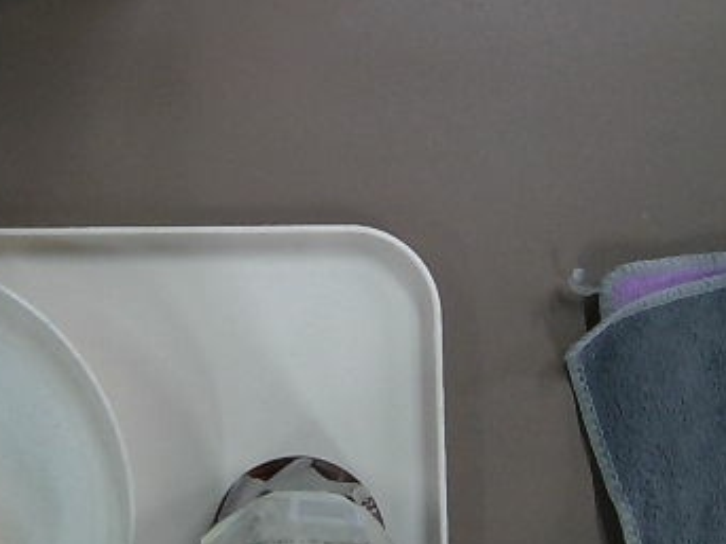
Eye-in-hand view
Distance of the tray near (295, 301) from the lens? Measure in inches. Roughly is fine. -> Maybe 15 inches.
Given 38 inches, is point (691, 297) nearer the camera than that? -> yes
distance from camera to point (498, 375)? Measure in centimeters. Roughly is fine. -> The depth is 39 centimeters.
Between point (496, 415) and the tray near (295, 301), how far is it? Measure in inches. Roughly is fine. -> I get 4 inches.
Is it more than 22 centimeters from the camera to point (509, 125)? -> yes
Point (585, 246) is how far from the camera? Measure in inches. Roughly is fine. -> It's 16 inches away.
